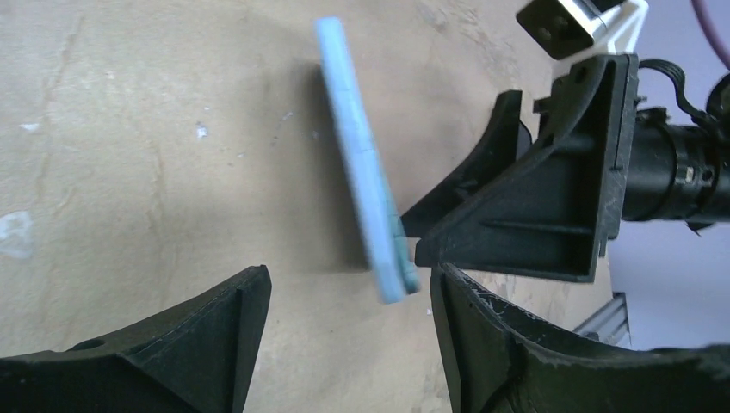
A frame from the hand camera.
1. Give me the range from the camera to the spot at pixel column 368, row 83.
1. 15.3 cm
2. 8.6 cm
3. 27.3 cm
3
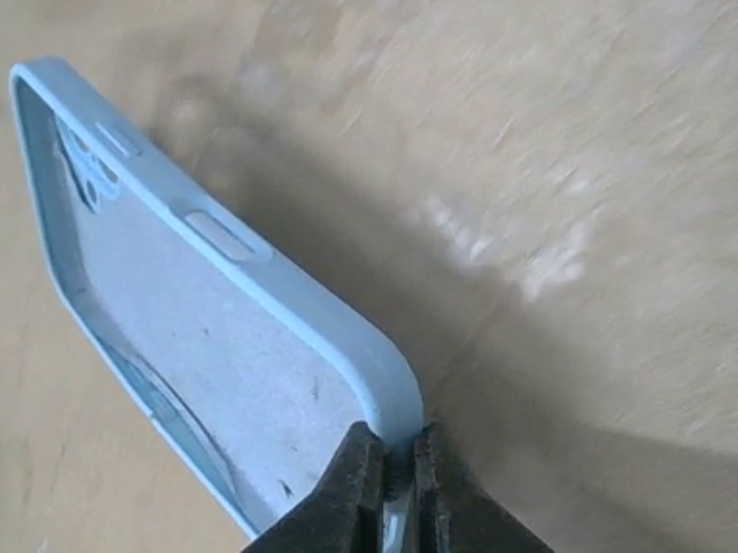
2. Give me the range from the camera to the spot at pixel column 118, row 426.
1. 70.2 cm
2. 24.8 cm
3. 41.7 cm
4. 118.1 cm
2
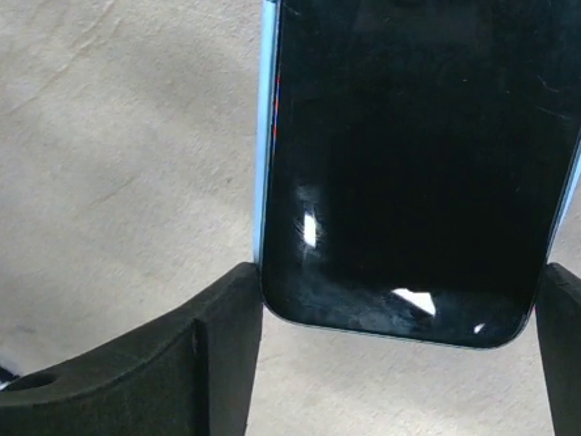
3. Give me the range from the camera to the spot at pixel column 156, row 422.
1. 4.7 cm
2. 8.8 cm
2
